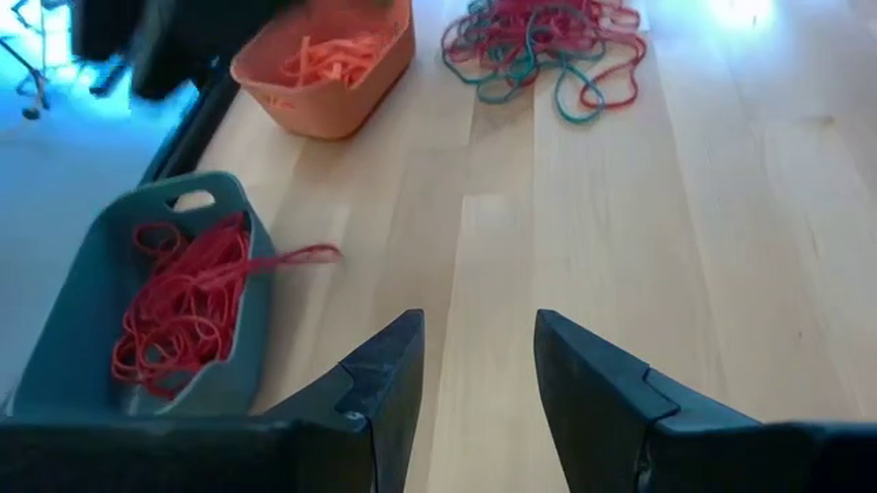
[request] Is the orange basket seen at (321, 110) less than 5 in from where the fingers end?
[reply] no
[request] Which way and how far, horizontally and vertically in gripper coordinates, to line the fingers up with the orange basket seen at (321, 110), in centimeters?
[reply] left: 10.5 cm, up: 4.1 cm
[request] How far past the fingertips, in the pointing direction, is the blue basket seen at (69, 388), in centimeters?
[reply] 10.1 cm
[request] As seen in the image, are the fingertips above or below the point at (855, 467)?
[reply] above
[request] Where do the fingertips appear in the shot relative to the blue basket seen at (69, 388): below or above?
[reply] above
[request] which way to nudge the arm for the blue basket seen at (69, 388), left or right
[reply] left
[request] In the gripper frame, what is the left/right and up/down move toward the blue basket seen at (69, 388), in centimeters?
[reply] left: 21.3 cm, down: 9.6 cm
